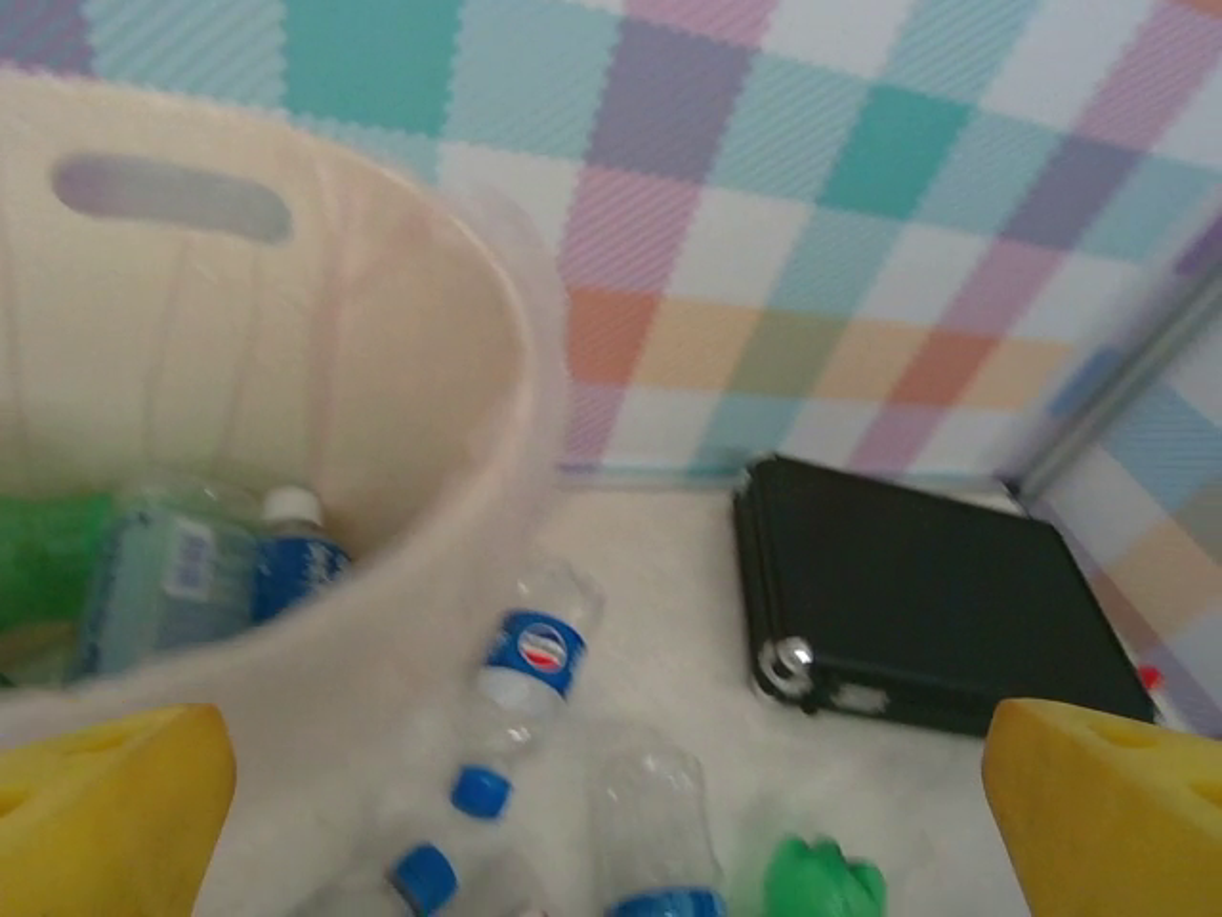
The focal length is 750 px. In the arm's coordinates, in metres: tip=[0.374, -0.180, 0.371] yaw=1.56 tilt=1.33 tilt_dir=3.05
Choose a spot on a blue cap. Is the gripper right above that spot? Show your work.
Blue cap: at (482, 791)
Where the gripper would land: below the picture
Error right in the picture ≈ 0.030 m
Error up in the picture ≈ 0.142 m
Picture right, in the arm's axes = (cos(yaw), sin(yaw)) = (cos(1.56), sin(1.56)) = (0.011, 1.000)
Picture up, in the arm's axes = (-sin(yaw), cos(yaw)) = (-1.000, 0.011)
Move = error right × picture right + error up × picture up = 0.030 × (0.011, 1.000) + 0.142 × (-1.000, 0.011) = (-0.142, 0.032) m
Goal = tip + move = (0.374, -0.180) + (-0.142, 0.032) = (0.232, -0.148) m
Distance to move = √((-0.142)² + 0.032²) = 0.146 m
Lined up (within 0.02 m)? 0.146 ≥ 0.02, so no
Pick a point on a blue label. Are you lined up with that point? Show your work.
Blue label: at (294, 572)
Where the gripper would land: below the picture
Error right in the picture ≈ -0.083 m
Error up in the picture ≈ 0.184 m
Picture right, in the arm's axes = (cos(yaw), sin(yaw)) = (cos(1.56), sin(1.56)) = (0.011, 1.000)
Picture up, in the arm's axes = (-sin(yaw), cos(yaw)) = (-1.000, 0.011)
Move = error right × picture right + error up × picture up = -0.083 × (0.011, 1.000) + 0.184 × (-1.000, 0.011) = (-0.185, -0.081) m
Goal = tip + move = (0.374, -0.180) + (-0.185, -0.081) = (0.189, -0.261) m
Distance to move = √((-0.185)² + (-0.081)²) = 0.202 m
Lined up (within 0.02 m)? 0.202 ≥ 0.02, so no
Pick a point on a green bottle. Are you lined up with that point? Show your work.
Green bottle: at (35, 554)
Where the gripper would land: below the picture
Error right in the picture ≈ -0.194 m
Error up in the picture ≈ 0.180 m
Picture right, in the arm's axes = (cos(yaw), sin(yaw)) = (cos(1.56), sin(1.56)) = (0.011, 1.000)
Picture up, in the arm's axes = (-sin(yaw), cos(yaw)) = (-1.000, 0.011)
Move = error right × picture right + error up × picture up = -0.194 × (0.011, 1.000) + 0.180 × (-1.000, 0.011) = (-0.182, -0.192) m
Goal = tip + move = (0.374, -0.180) + (-0.182, -0.192) = (0.192, -0.372) m
Distance to move = √((-0.182)² + (-0.192)²) = 0.265 m
Lined up (within 0.02 m)? 0.265 ≥ 0.02, so no
